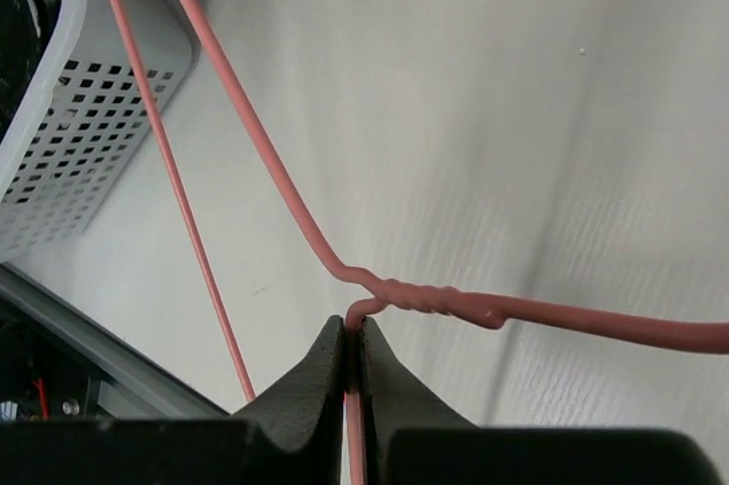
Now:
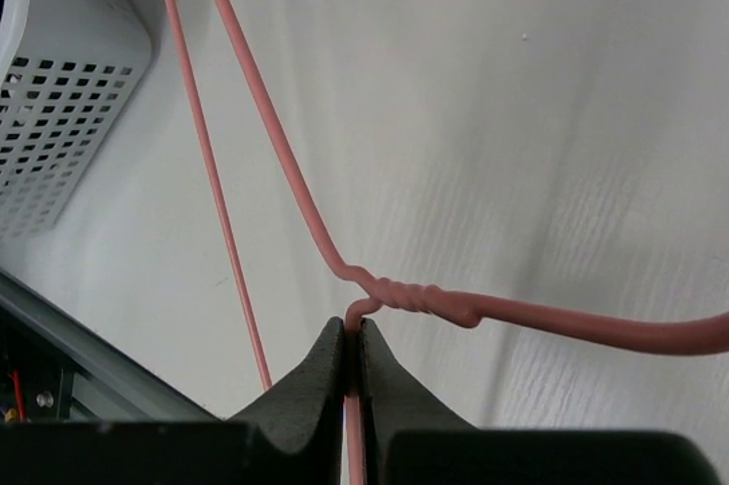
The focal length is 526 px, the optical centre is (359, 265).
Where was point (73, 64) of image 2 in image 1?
[119, 68]
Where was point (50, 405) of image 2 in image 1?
[76, 413]
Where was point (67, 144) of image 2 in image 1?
[106, 148]
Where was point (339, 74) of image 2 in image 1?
[391, 80]
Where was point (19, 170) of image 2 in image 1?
[58, 174]
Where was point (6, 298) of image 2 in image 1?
[32, 303]
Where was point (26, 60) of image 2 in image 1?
[76, 64]
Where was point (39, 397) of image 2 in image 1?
[65, 404]
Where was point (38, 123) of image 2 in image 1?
[81, 127]
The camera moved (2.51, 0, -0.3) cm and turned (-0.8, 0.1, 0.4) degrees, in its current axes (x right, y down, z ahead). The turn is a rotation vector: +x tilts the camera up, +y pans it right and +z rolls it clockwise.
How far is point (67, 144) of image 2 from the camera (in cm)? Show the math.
Match in image 1: (106, 148)
Lens distortion: small
Corrected for the turn = (106, 148) rotated by (0.8, -0.1, -0.4) degrees = (103, 142)
Parallax in x = 103 - 67 = 36 px
Pixels from centre = 103 - 359 = -256 px
Depth = (focal length · move right - pixels from centre · move ahead) / parallax = (526 · 2.51 - (-256) · (-0.3)) / 36 = (1320.26 - 76.8) / 36 = 1243.46 / 36 = 34.5 cm
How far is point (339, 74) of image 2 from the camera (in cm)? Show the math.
Match in image 1: (391, 80)
Lens distortion: small
Corrected for the turn = (391, 80) rotated by (0.8, -0.1, -0.4) degrees = (389, 72)
Parallax in x = 389 - 339 = 50 px
Pixels from centre = 389 - 359 = 30 px
Depth = (focal length · move right - pixels from centre · move ahead) / parallax = (526 · 2.51 - 30 · (-0.3)) / 50 = (1320.26 - (-9)) / 50 = 1329.26 / 50 = 26.6 cm
